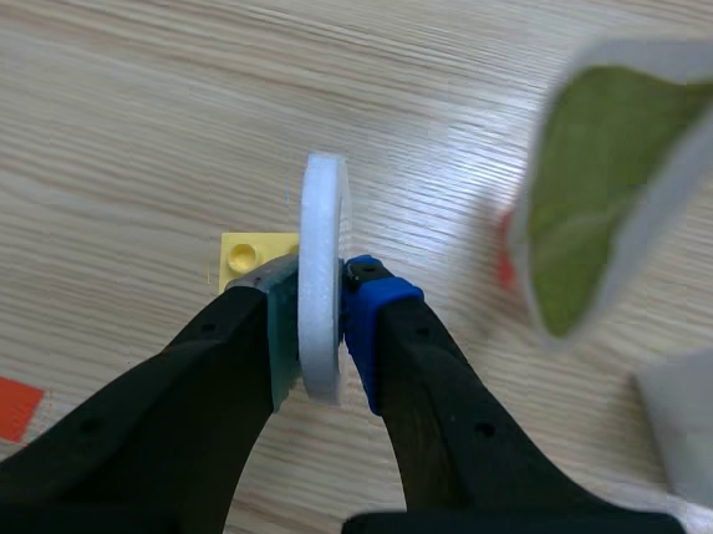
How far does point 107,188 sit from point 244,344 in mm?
147

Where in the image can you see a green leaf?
(611,178)

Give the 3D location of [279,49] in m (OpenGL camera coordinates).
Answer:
(-0.035, 0.099, -0.220)

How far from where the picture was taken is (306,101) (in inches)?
8.46

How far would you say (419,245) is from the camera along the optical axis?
203mm

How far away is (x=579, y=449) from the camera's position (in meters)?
0.188

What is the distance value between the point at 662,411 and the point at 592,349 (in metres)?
0.034

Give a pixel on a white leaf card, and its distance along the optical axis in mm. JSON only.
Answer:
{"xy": [321, 264], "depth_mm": 95}

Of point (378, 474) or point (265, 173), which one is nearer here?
point (378, 474)

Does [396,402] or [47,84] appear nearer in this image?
[396,402]

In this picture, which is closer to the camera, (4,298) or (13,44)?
(4,298)

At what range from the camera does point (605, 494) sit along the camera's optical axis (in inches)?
7.29

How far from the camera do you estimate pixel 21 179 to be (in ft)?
0.670

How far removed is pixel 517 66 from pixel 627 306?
119mm

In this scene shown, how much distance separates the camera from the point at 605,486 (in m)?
0.186

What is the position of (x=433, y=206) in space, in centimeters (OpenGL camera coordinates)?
(3.3, 2.6, -20.7)

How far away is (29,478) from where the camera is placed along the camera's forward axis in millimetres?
56

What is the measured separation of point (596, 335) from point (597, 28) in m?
0.148

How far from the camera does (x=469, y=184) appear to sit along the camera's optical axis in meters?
0.209
